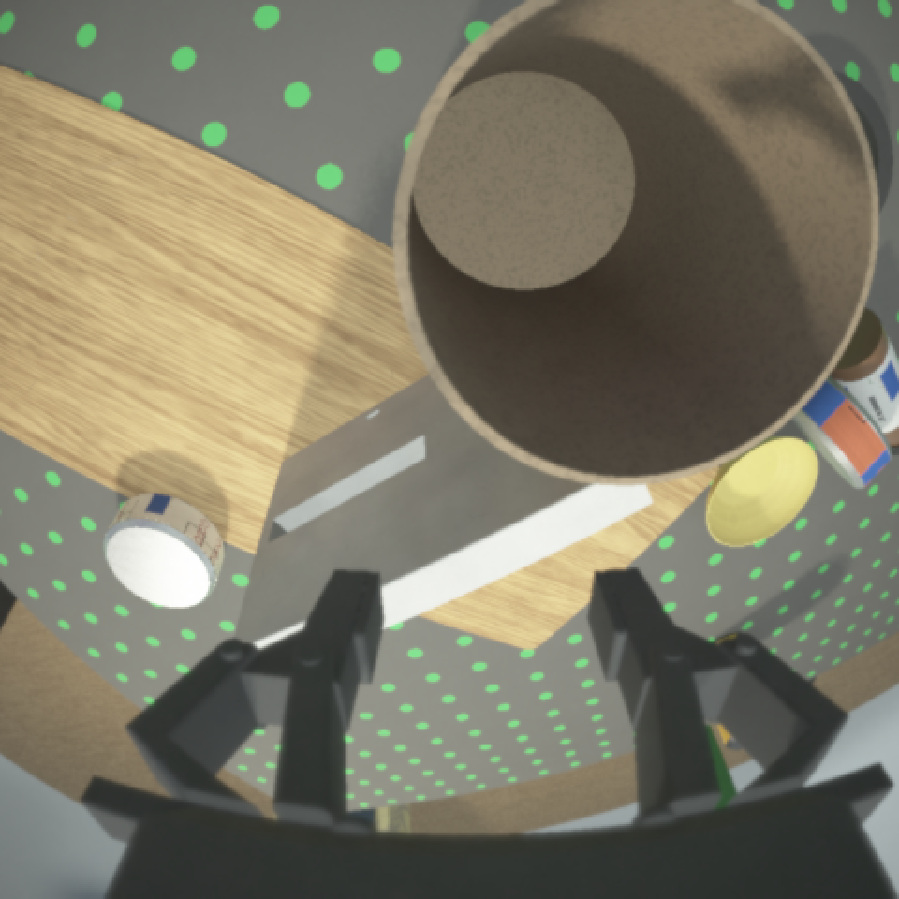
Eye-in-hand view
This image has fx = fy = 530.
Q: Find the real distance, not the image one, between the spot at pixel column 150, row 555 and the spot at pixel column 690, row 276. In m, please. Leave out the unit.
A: 0.348
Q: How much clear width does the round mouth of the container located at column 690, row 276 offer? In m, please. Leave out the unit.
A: 0.119
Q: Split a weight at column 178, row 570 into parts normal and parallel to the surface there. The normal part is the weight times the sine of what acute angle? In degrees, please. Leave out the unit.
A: 90
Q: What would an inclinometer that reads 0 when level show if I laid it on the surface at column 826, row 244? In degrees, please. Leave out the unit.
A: 90
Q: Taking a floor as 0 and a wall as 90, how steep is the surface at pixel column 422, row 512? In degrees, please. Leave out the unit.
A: 90
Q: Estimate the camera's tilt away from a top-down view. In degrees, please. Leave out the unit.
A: 34
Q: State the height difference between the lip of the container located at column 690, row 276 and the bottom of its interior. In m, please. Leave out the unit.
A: 0.163
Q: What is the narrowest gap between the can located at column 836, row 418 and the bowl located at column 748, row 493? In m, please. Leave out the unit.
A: 0.004
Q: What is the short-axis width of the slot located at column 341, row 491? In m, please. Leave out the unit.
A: 0.019
